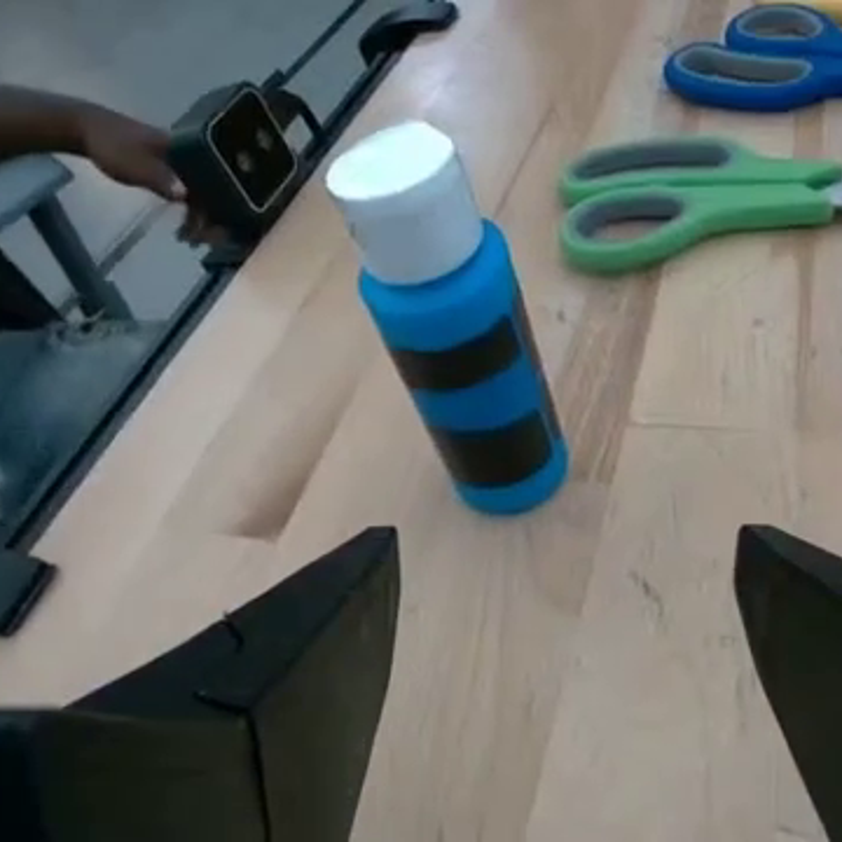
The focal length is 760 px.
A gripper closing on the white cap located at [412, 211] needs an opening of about 0.025 m.
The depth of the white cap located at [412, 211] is 0.146 m.
